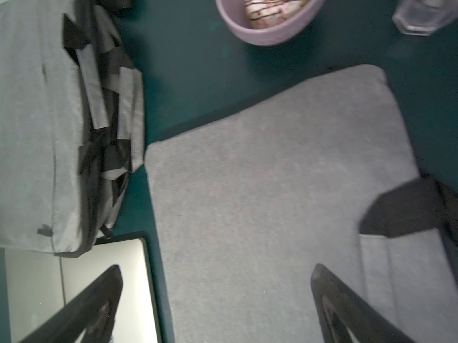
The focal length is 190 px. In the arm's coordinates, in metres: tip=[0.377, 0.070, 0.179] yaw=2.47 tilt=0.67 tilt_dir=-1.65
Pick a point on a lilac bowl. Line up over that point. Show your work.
Lilac bowl: pixel (271, 36)
Where the gripper would land: (260, 224)
Offset right in the picture: about 0.020 m
Offset up in the picture: about 0.188 m
Picture right, in the arm's axes = (cos(yaw), sin(yaw)) = (cos(2.47), sin(2.47)) = (-0.783, 0.622)
Picture up, in the arm's axes = (-sin(yaw), cos(yaw)) = (-0.622, -0.783)
Move = offset right * picture right + offset up * picture up = 0.020 * (-0.783, 0.622) + 0.188 * (-0.622, -0.783) = (-0.133, -0.135) m
Target = tip + move = (0.377, 0.070) + (-0.133, -0.135) = (0.244, -0.065) m
Distance to move = sqrt((-0.133)^2 + (-0.135)^2) = 0.190 m
Lined up already (within 0.02 m)? 0.190 >= 0.02, so no
